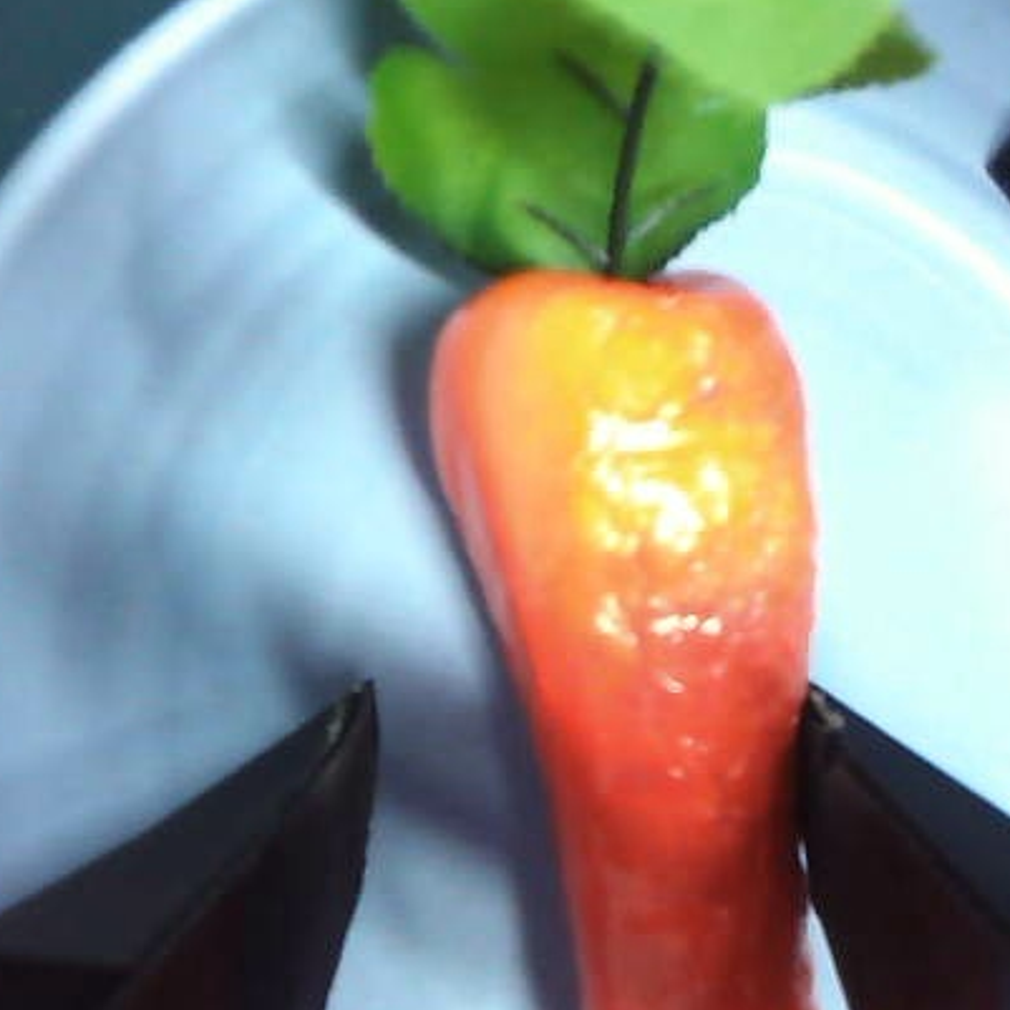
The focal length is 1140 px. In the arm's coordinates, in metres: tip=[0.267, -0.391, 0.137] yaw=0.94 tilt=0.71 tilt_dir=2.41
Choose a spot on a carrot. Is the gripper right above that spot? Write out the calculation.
Carrot: at (641, 570)
Where the gripper would land: (585, 723)
Error right in the image: about 0.004 m
Error up in the image: about 0.013 m
Image right, in the arm's axes = (cos(yaw), sin(yaw)) = (cos(0.94), sin(0.94)) = (0.590, 0.808)
Image up, in the arm's axes = (-sin(yaw), cos(yaw)) = (-0.808, 0.590)
Move = error right * image right + error up * image up = 0.004 * (0.590, 0.808) + 0.013 * (-0.808, 0.590) = (-0.008, 0.011) m
New position = tip + move = (0.267, -0.391) + (-0.008, 0.011) = (0.259, -0.380) m
Length of the move = sqrt((-0.008)^2 + 0.011^2) = 0.014 m
Lined up (within 0.02 m)? 0.014 < 0.02, so yes
